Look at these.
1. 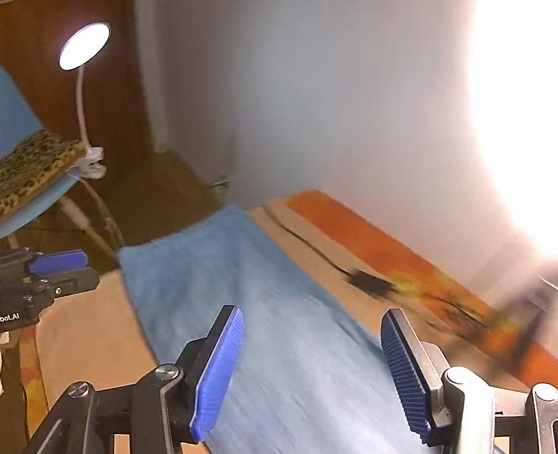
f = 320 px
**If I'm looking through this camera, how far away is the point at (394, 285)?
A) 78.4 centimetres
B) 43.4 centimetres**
B)

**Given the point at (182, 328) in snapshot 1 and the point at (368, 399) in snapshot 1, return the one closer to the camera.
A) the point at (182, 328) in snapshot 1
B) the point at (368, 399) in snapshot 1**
B)

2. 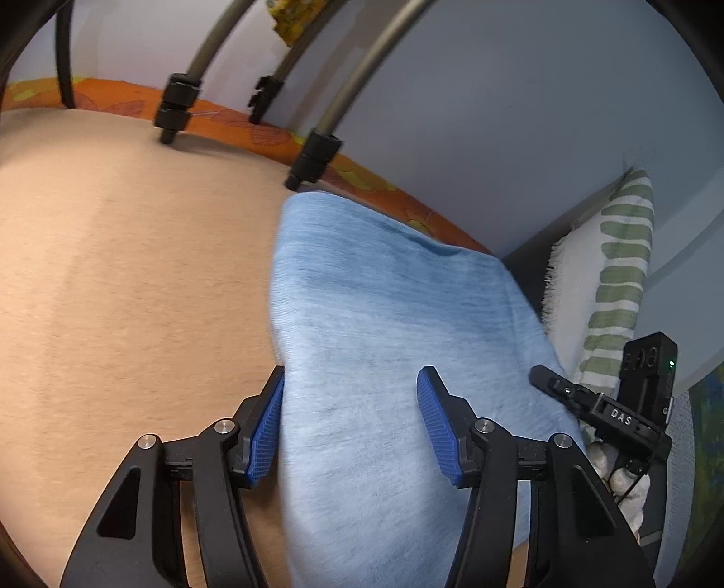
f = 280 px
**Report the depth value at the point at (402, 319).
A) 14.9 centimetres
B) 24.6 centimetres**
A)

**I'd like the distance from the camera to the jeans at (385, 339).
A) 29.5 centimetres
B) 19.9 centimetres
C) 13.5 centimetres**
C)

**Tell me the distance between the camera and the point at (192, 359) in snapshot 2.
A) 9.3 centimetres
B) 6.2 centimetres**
A)

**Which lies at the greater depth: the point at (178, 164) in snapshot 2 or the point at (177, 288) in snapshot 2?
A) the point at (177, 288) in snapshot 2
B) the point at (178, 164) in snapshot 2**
B)

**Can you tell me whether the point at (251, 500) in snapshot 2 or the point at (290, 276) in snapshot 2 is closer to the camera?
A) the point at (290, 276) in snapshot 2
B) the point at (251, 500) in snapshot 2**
B)

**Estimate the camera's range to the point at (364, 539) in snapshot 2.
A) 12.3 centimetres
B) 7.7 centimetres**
B)

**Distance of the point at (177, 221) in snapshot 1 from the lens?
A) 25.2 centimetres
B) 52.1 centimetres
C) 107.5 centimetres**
C)

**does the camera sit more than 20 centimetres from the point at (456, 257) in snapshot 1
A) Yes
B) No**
A)

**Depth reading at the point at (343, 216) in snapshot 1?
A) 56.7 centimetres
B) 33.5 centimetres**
A)

